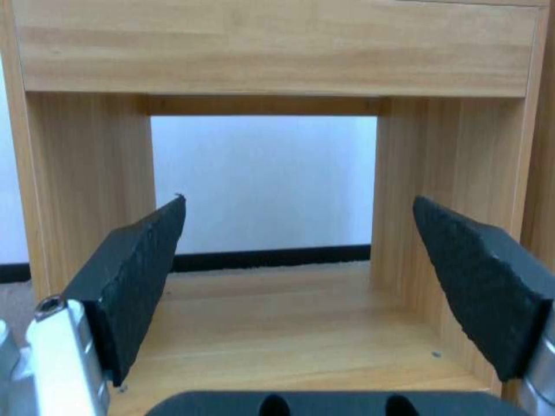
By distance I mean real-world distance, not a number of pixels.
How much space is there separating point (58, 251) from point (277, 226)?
732mm

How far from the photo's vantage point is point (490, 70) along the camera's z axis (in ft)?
1.00

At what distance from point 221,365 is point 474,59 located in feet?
1.51

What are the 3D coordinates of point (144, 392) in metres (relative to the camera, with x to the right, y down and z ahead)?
(-0.198, 0.203, 0.407)

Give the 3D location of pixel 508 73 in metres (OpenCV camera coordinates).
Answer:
(0.254, -0.112, 0.309)

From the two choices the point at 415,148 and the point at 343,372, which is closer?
the point at 343,372

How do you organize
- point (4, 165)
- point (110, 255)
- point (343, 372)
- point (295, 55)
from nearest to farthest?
point (110, 255), point (295, 55), point (343, 372), point (4, 165)

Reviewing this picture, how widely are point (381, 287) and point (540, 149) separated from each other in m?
0.35

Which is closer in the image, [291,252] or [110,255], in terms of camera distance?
[110,255]

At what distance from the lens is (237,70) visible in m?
0.29

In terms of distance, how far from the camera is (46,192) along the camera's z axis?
31.7 cm

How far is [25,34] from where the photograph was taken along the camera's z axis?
10.74 inches

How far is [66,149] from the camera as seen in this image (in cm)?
35.0

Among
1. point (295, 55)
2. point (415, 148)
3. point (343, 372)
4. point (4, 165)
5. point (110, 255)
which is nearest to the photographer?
point (110, 255)

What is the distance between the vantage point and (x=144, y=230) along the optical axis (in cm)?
9.4

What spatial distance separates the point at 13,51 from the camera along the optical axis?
0.901ft

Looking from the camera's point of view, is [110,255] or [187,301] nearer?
[110,255]

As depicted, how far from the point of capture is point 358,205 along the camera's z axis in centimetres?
104.1

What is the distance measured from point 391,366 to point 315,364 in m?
0.12

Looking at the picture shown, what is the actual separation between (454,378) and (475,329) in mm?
411

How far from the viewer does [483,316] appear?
0.09 m

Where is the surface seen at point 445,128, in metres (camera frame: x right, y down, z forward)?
(0.279, -0.100, 0.469)

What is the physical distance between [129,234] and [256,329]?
0.47 m
